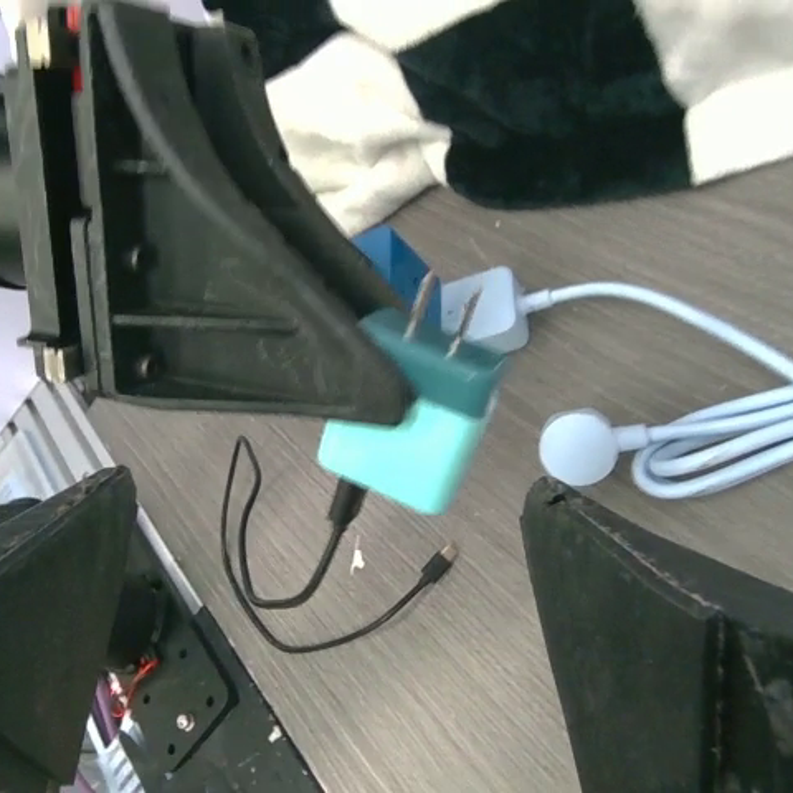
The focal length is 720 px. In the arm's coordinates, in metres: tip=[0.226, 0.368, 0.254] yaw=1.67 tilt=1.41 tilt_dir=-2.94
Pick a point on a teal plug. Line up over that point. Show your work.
Teal plug: pixel (403, 461)
Where the gripper would land: (623, 657)
Gap right in the picture ~ -0.001 m
Gap up in the picture ~ 0.021 m
Picture right, in the arm's axes = (cos(yaw), sin(yaw)) = (cos(1.67), sin(1.67)) = (-0.099, 0.995)
Picture up, in the arm's axes = (-sin(yaw), cos(yaw)) = (-0.995, -0.099)
Move = gap right * picture right + gap up * picture up = -0.001 * (-0.099, 0.995) + 0.021 * (-0.995, -0.099) = (-0.021, -0.003) m
Goal = tip + move = (0.226, 0.368) + (-0.021, -0.003) = (0.205, 0.365) m
Distance to move = sqrt((-0.021)**2 + (-0.003)**2) = 0.021 m
Lined up already (within 0.02 m)? 0.021 >= 0.02, so no
